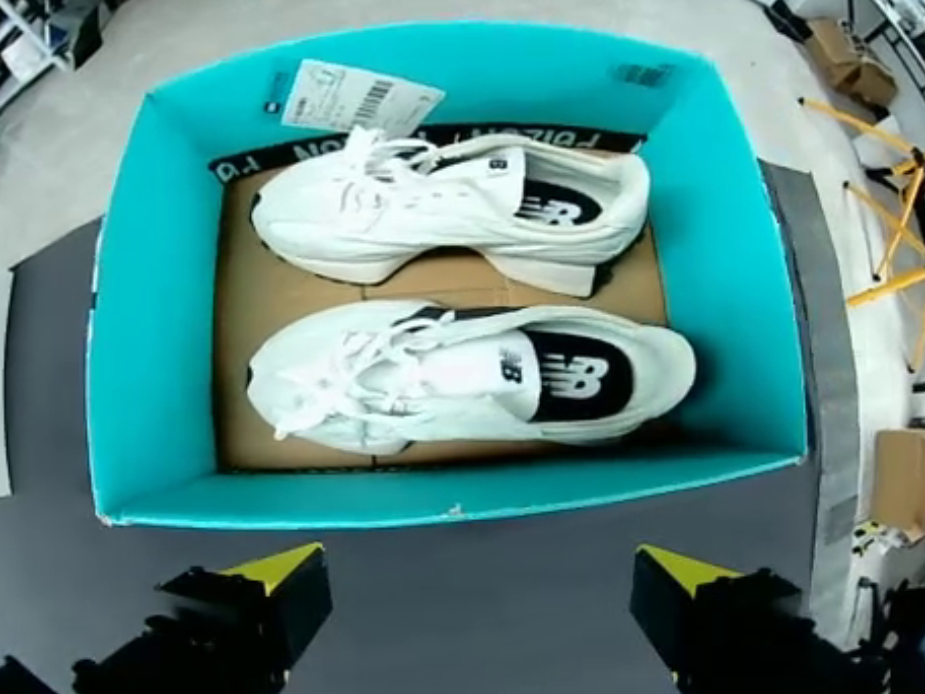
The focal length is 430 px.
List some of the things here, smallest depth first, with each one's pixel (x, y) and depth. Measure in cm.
white sneaker: [368, 376], 23.9 cm
teal shoe box: [721, 240], 24.9 cm
white sneaker: [544, 216], 29.4 cm
cardboard box: [258, 293], 31.5 cm

